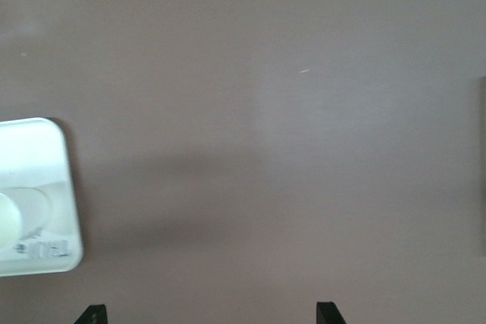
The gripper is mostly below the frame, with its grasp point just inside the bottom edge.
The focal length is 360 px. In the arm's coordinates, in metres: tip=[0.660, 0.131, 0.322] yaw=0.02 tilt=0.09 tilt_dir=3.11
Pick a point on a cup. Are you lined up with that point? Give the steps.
Cup: pixel (6, 216)
Spot straight below the gripper: (246, 197)
Offset right in the picture: about -0.310 m
Offset up in the picture: about -0.015 m
Picture right, in the arm's axes = (cos(yaw), sin(yaw)) = (cos(0.02), sin(0.02)) = (1.000, 0.020)
Picture up, in the arm's axes = (-sin(yaw), cos(yaw)) = (-0.020, 1.000)
Move = offset right * picture right + offset up * picture up = -0.310 * (1.000, 0.020) + (-0.015) * (-0.020, 1.000) = (-0.310, -0.021) m
New position = tip + move = (0.660, 0.131) + (-0.310, -0.021) = (0.350, 0.110) m
Length of the move = sqrt((-0.310)^2 + (-0.021)^2) = 0.311 m
Lined up (within 0.02 m)? 0.311 >= 0.02, so no
